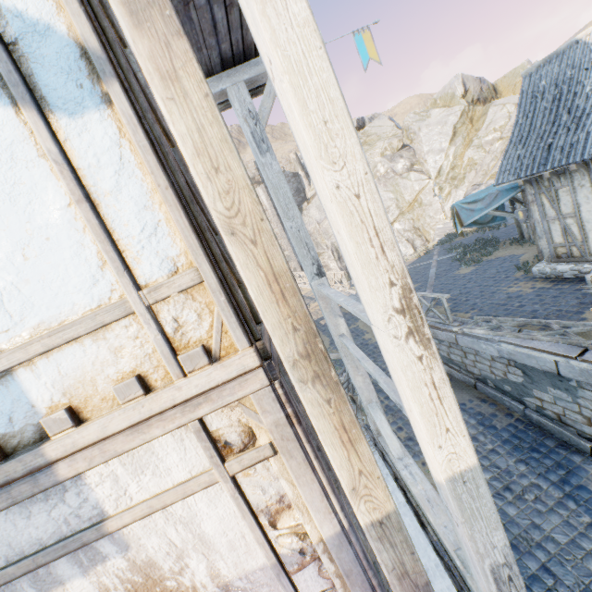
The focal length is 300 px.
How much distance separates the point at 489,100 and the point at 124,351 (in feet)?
132

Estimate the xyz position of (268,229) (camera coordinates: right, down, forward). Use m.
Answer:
(-0.14, -0.35, 1.55)

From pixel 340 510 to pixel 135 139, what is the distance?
2.64m

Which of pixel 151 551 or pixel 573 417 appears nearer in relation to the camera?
pixel 151 551

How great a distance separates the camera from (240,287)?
7.35ft

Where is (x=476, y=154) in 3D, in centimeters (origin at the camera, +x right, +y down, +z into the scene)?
(1666, -1299, 2727)

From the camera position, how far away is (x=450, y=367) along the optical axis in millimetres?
9945

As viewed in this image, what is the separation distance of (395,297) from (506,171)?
1081 cm

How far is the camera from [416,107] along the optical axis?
74.5 metres

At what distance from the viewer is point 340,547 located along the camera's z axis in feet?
6.82

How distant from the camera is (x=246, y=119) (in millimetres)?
3982

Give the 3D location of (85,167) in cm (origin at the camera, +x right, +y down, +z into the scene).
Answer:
(-113, -69, 159)

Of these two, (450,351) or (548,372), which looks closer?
(548,372)

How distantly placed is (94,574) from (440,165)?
34.3 meters

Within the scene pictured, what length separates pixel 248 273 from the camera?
5.16 feet

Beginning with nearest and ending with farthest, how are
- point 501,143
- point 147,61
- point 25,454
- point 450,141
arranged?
point 147,61
point 25,454
point 501,143
point 450,141

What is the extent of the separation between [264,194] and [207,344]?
119 feet

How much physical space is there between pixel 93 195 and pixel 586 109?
11.6 meters

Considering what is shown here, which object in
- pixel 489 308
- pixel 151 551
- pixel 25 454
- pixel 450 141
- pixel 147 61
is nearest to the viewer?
pixel 147 61

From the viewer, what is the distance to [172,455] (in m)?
1.89

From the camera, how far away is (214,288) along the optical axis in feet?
5.65

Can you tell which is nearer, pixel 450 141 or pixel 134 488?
pixel 134 488

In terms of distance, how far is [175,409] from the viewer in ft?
5.88
